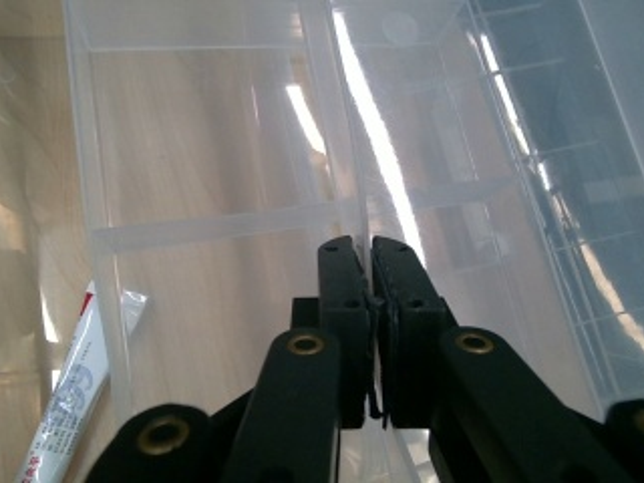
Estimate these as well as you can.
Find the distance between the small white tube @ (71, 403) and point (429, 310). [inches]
9.4 inches
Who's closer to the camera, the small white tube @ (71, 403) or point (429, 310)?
Point (429, 310)
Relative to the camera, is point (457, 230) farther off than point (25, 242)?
Yes
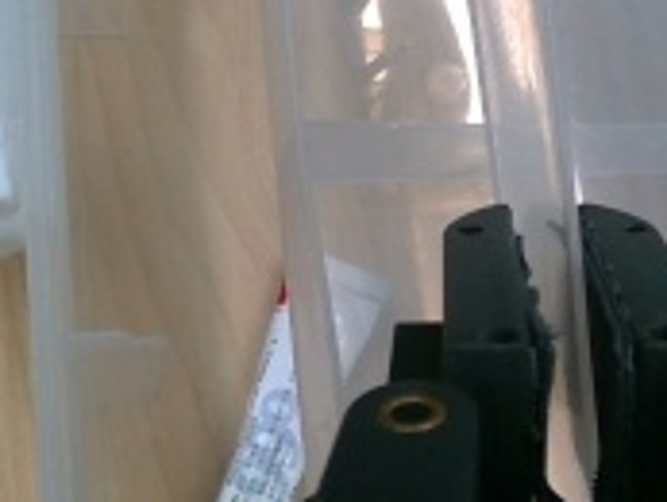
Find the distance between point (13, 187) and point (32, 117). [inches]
0.6 inches
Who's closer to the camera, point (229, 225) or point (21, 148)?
Point (21, 148)
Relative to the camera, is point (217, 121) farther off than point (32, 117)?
Yes
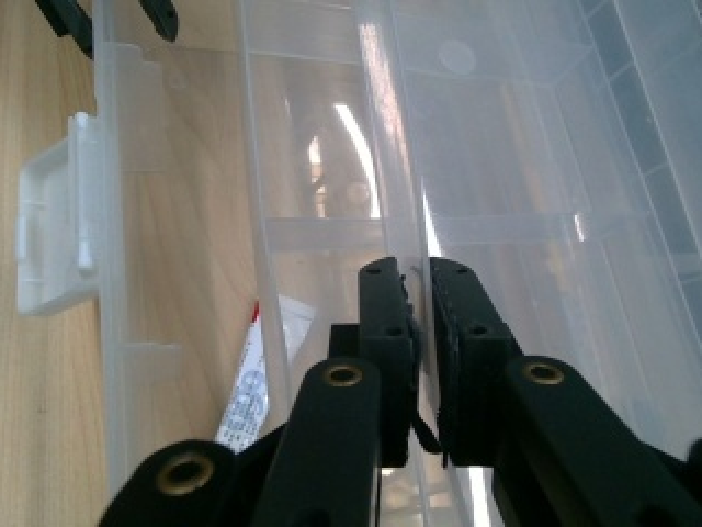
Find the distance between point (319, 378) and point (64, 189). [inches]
7.1 inches
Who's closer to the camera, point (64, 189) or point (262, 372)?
Point (64, 189)
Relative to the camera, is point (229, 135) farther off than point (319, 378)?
Yes
